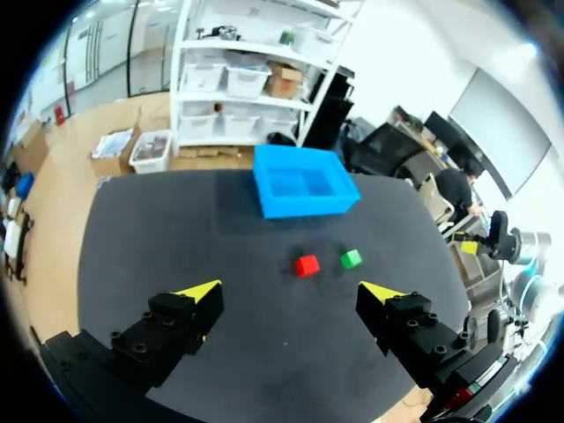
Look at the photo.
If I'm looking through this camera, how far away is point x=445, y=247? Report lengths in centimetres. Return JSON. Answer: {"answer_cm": 58.8}
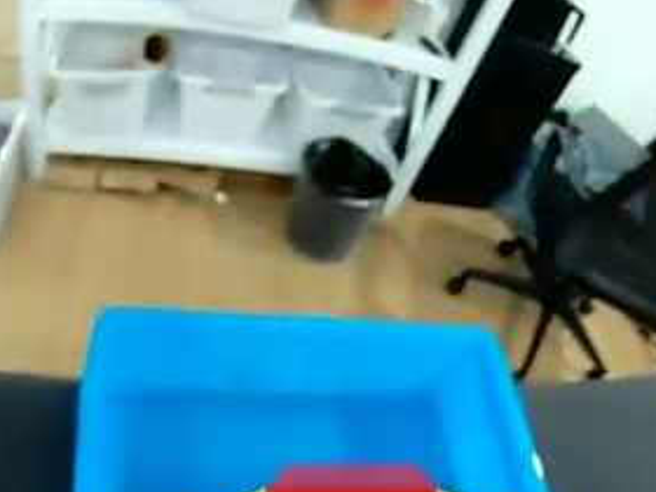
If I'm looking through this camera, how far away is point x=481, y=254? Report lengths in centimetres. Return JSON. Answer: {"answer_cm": 163.9}
